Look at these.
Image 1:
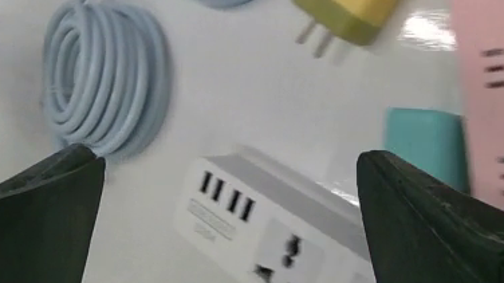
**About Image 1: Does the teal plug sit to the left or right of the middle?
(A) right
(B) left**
A

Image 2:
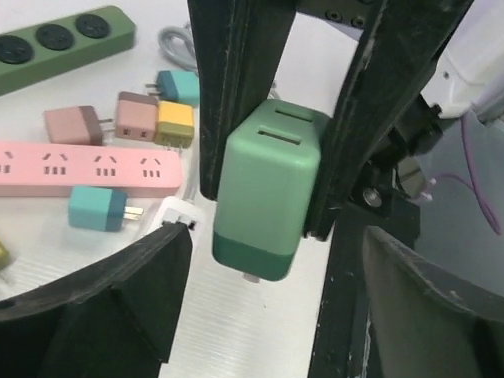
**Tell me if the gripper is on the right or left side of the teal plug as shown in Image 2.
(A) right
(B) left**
A

